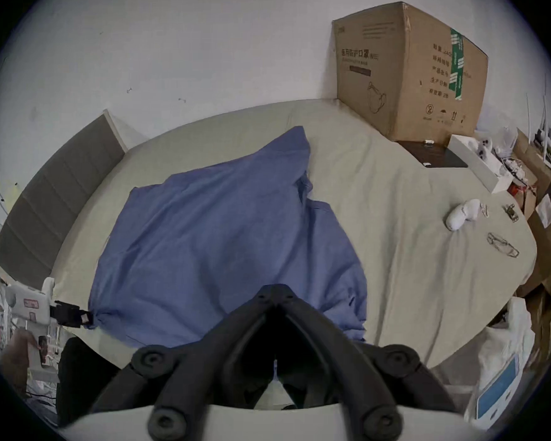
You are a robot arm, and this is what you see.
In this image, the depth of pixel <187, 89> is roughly 77.1 cm.
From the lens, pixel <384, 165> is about 40.7 cm away.
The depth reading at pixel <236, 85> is 80.2 cm.
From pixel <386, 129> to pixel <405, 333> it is 62.5 cm.
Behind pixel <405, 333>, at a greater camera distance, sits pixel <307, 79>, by 62.1 cm.
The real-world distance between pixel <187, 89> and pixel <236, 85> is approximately 29.3 cm.
